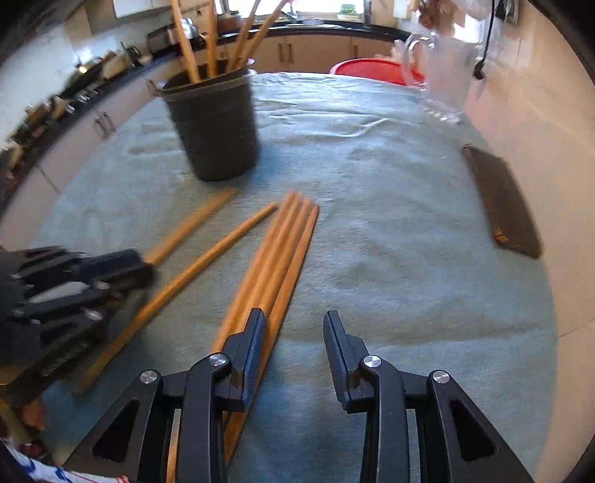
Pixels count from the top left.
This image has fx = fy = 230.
(1) The table at (391, 184) is how far from the camera? Report lengths in m.
Solution: 0.195
(2) The red basin at (372, 69) is how far from the camera? Report lengths in m.
Solution: 0.645
(3) The point at (213, 77) is how far from the camera? Report lengths in m.
Solution: 0.127
(4) The point at (162, 78) is how far from the camera? Report lengths in m.
Solution: 0.976
(5) The point at (400, 73) is how far from the camera? Report lengths in m.
Solution: 0.619
(6) The point at (296, 435) is how far from the camera? Report lengths in m.
Solution: 0.092
